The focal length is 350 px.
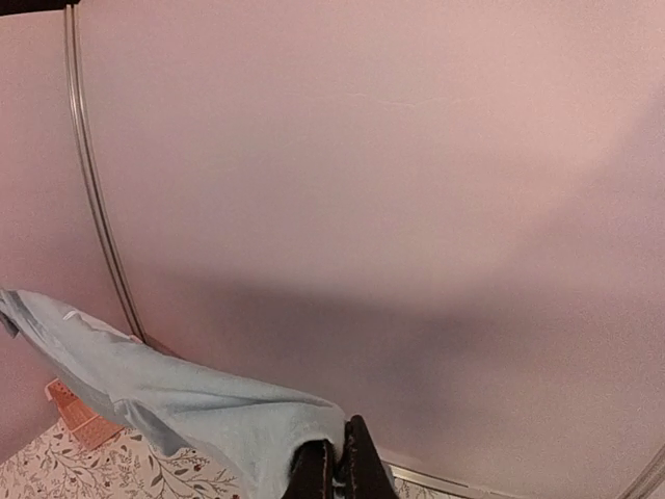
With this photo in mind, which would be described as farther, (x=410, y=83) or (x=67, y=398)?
(x=67, y=398)

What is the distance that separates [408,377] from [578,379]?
232 millimetres

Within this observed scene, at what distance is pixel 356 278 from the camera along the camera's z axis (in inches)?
17.65

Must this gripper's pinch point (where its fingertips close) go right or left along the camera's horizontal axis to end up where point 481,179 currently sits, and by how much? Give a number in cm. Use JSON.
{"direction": "right", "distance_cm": 14.5}

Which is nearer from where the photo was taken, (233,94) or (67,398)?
(233,94)

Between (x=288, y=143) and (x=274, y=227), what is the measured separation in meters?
0.120

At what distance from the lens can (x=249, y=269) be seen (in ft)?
1.787

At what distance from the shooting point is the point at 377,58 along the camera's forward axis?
0.330m

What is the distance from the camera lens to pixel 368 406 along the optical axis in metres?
0.533

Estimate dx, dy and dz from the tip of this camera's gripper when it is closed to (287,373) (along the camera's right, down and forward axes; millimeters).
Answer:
(-85, 173, 509)

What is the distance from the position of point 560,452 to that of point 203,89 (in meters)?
0.750

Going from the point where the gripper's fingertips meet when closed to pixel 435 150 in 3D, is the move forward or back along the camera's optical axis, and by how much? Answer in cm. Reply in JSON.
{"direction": "forward", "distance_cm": 24.6}

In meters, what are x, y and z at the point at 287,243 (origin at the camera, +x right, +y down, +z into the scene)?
(-0.064, -0.005, 0.486)

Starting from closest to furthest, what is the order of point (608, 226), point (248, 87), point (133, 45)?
1. point (608, 226)
2. point (248, 87)
3. point (133, 45)

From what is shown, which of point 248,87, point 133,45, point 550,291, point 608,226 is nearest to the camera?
point 608,226

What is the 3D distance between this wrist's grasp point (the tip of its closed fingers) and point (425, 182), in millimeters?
306

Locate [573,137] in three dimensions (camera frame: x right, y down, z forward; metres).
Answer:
(0.221, -0.101, 0.266)

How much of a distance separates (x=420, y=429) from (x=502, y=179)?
399mm

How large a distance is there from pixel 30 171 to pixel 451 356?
887 mm

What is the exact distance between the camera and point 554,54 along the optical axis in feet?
0.804

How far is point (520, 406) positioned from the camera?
396 mm

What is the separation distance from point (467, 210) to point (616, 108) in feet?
0.613

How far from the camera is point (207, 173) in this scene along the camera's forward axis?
1.687 ft

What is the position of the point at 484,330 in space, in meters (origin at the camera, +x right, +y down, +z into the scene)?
(0.178, 0.097, 0.385)

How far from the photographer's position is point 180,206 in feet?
1.896

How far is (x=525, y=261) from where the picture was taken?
33.4cm

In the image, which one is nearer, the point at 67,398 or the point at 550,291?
the point at 550,291
